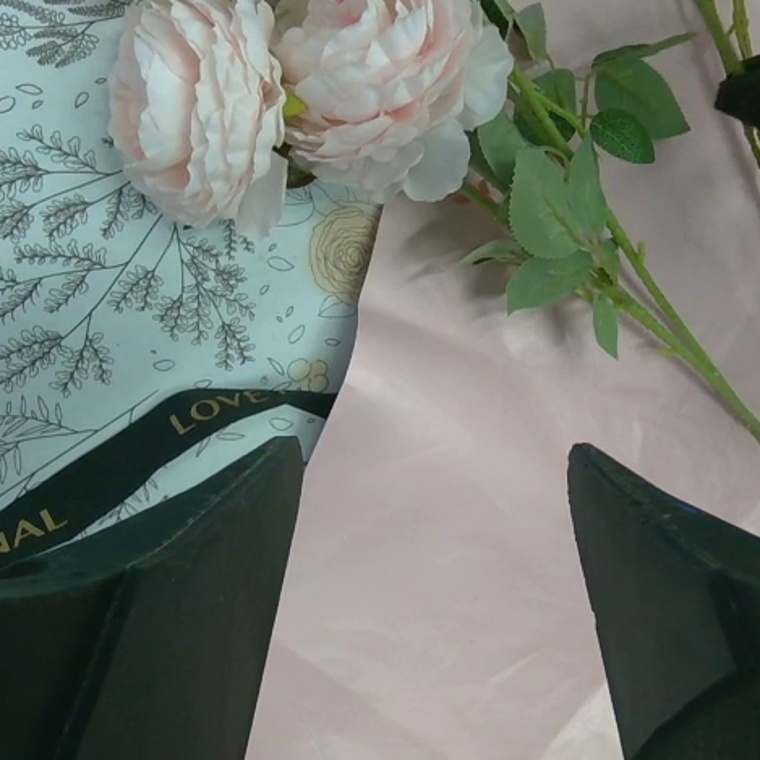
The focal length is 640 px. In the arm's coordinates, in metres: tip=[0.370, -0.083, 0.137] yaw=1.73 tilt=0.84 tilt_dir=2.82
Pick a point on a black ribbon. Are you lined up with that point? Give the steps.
Black ribbon: pixel (46, 517)
Where the gripper would land if it went straight down: (297, 380)
Offset right in the image ≈ -0.090 m
Offset up in the image ≈ -0.040 m
Image right, in the arm's axes = (cos(yaw), sin(yaw)) = (cos(1.73), sin(1.73)) = (-0.159, 0.987)
Image up, in the arm's axes = (-sin(yaw), cos(yaw)) = (-0.987, -0.159)
Move = offset right · image right + offset up · image up = -0.090 · (-0.159, 0.987) + (-0.040) · (-0.987, -0.159) = (0.054, -0.082) m
New position = tip + move = (0.370, -0.083) + (0.054, -0.082) = (0.424, -0.165) m
Length of the move = √(0.054² + (-0.082)²) = 0.098 m
Lined up (within 0.02 m)? 0.098 ≥ 0.02, so no
